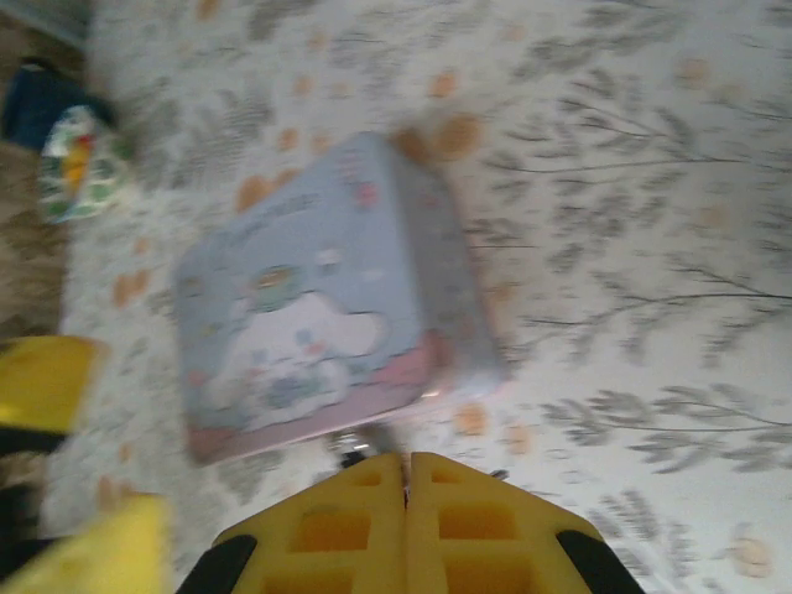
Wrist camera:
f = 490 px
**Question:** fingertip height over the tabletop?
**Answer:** about 156 millimetres

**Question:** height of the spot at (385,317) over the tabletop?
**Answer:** about 75 millimetres

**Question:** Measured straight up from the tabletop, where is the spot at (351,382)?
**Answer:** about 75 millimetres

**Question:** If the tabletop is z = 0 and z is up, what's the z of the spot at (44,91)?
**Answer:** about 72 millimetres

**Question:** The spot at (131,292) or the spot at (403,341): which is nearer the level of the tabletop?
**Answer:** the spot at (131,292)

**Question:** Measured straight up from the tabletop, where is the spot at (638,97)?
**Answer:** about 0 millimetres

